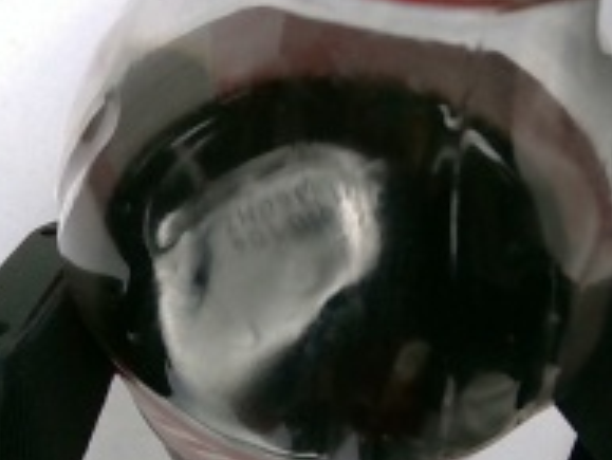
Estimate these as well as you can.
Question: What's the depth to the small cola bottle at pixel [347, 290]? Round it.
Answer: 0.07 meters

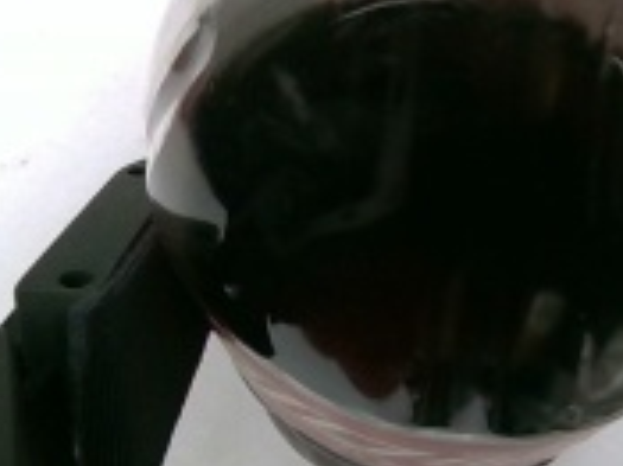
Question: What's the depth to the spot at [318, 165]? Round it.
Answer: 0.07 meters

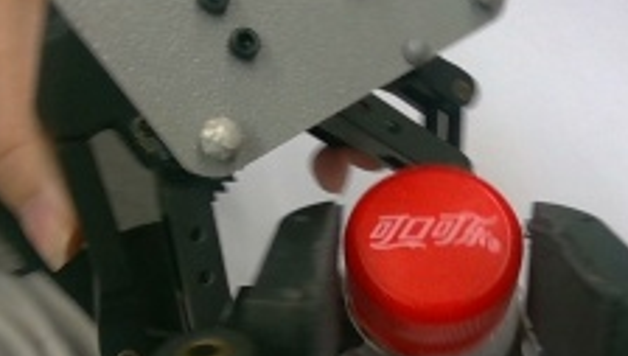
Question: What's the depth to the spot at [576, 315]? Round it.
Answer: 0.08 meters

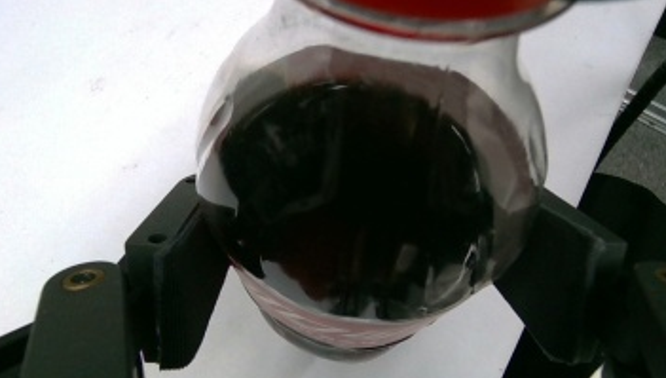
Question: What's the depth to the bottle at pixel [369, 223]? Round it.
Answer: 0.07 meters

